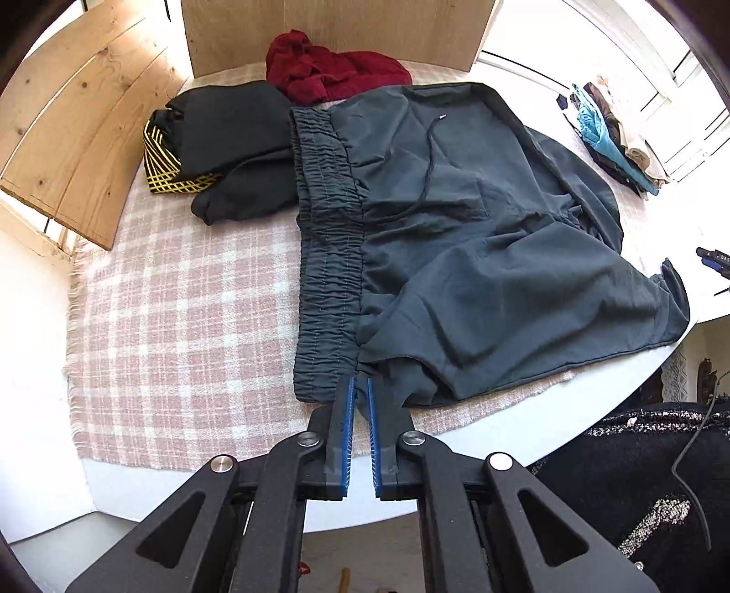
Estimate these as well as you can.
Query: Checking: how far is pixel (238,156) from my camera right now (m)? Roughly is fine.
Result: 0.21 m
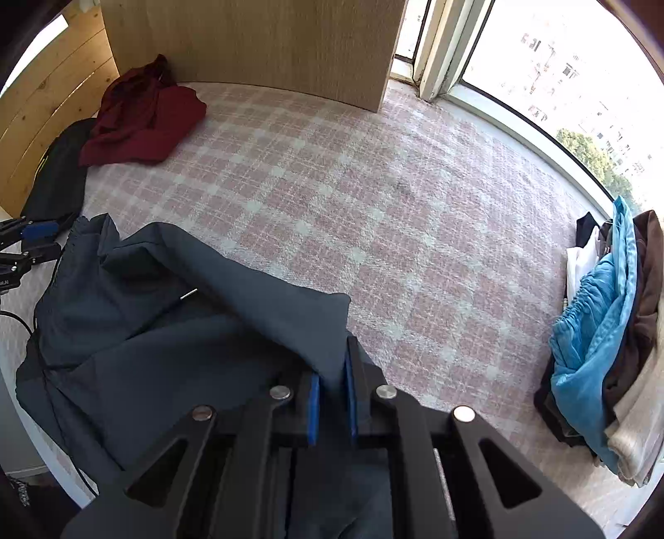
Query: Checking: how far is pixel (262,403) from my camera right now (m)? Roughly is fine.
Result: 0.07 m
